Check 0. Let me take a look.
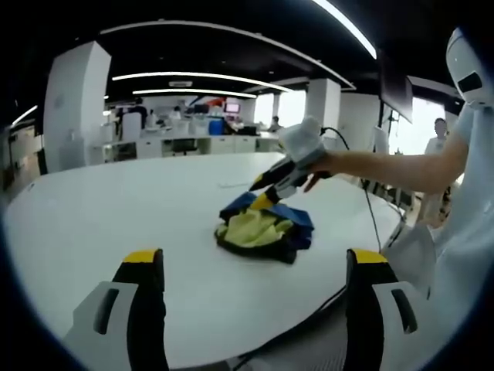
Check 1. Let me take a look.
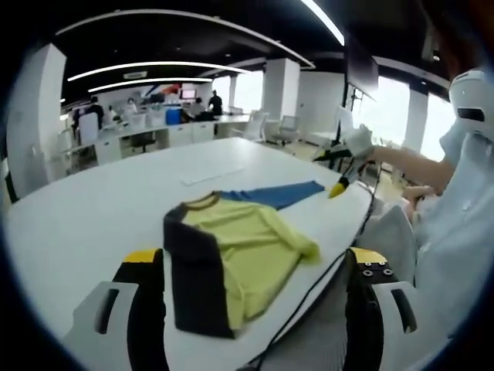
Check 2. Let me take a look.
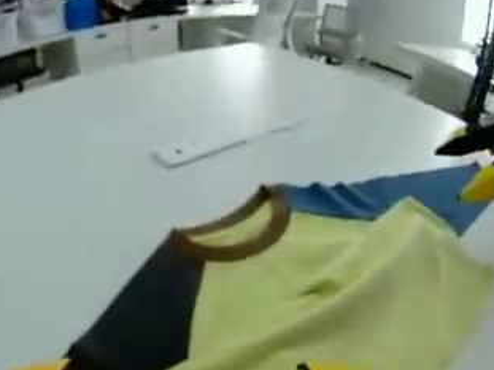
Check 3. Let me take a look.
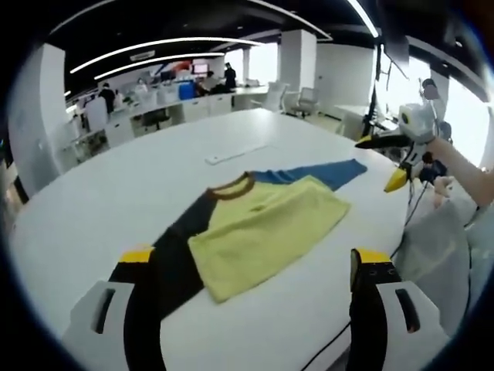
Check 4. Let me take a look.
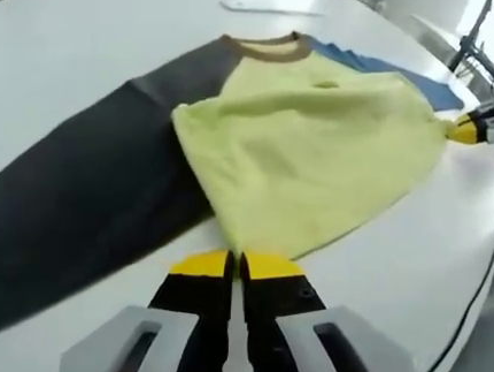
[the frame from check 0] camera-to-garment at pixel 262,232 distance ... 0.35 m.
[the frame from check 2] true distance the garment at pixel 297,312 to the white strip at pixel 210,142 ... 0.33 m.
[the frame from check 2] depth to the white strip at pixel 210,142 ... 0.50 m.
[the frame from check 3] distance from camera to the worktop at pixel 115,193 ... 0.38 m.
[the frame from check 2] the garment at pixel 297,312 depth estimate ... 0.23 m.
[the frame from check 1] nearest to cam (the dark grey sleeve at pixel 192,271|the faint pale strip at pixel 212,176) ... The dark grey sleeve.
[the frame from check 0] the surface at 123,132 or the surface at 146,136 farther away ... The surface at 146,136.
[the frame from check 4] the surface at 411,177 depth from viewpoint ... 0.20 m.
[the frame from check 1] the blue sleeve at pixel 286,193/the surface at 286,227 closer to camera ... The surface at 286,227.
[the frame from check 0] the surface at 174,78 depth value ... 4.59 m.
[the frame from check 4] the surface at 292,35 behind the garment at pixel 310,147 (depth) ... 0.15 m.
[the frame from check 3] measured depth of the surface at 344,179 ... 0.47 m.
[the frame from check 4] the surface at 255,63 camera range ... 0.26 m.
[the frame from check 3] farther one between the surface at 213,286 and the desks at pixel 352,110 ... The desks at pixel 352,110.
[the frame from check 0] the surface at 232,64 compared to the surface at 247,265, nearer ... The surface at 247,265.
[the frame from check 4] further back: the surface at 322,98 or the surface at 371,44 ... The surface at 371,44.
